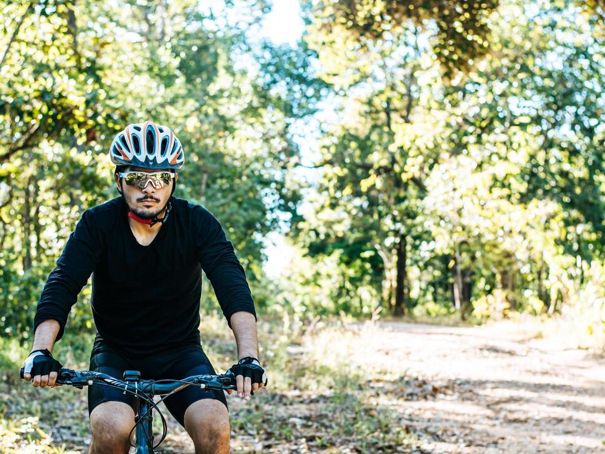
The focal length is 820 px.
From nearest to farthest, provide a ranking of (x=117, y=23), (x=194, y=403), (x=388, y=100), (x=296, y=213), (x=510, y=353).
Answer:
(x=194, y=403) → (x=510, y=353) → (x=117, y=23) → (x=388, y=100) → (x=296, y=213)

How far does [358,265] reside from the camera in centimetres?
3091

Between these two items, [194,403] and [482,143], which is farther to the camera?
[482,143]

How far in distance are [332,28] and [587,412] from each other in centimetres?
564

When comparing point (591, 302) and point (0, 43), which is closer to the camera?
point (0, 43)

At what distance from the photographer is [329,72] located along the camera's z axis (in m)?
15.3

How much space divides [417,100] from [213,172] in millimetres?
9979

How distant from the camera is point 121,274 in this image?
3690mm

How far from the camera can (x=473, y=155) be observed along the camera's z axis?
1946 centimetres

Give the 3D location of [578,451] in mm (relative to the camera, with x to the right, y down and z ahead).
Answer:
(2533, 2055, 7474)

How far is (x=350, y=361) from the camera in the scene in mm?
11600

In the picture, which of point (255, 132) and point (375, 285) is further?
point (375, 285)

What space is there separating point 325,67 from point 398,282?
45.7 feet

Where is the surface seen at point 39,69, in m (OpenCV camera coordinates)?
(-4.25, -2.54, 13.23)

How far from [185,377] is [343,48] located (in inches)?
338

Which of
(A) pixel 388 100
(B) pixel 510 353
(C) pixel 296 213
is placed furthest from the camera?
(C) pixel 296 213

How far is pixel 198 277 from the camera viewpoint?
4.00m

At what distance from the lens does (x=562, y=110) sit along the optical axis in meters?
22.1

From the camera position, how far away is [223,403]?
3495 mm

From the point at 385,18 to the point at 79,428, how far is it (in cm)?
612

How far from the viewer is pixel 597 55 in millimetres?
22317

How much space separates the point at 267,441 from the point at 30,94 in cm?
514

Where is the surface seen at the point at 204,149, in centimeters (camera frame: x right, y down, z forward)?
(-200, -158, 1674)
